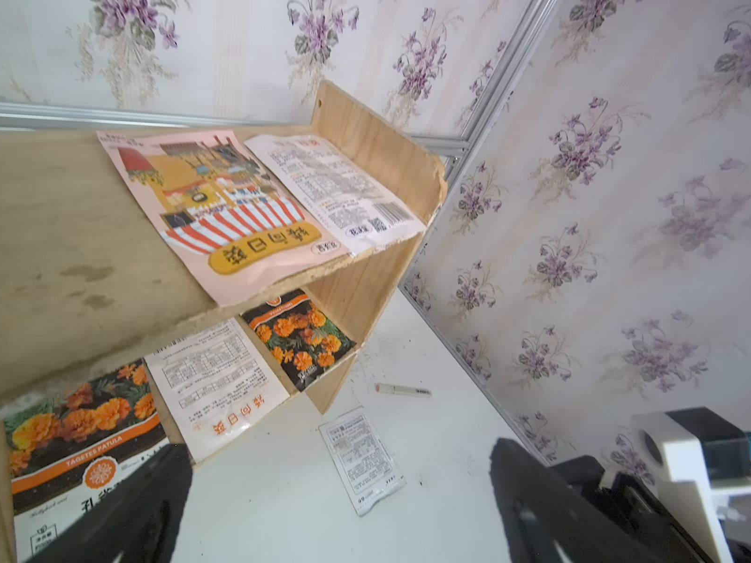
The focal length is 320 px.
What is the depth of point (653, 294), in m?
0.570
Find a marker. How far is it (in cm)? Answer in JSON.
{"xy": [395, 390], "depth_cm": 69.1}
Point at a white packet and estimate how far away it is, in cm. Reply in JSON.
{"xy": [367, 470], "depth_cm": 56.1}
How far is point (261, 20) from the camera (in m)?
0.410
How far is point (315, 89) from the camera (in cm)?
50.8
